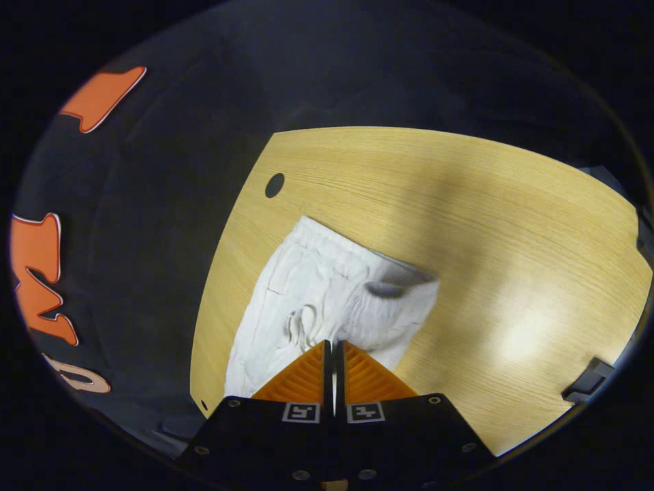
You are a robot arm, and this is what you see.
The drawstring seen at 301,327 lies at roughly 248 mm from the camera.
The depth at the spot at 488,367 is 125 mm.
Along the camera's viewing axis, the spot at 363,94 is 448 mm out.
The range from the camera to the spot at 241,301 is 372 mm.
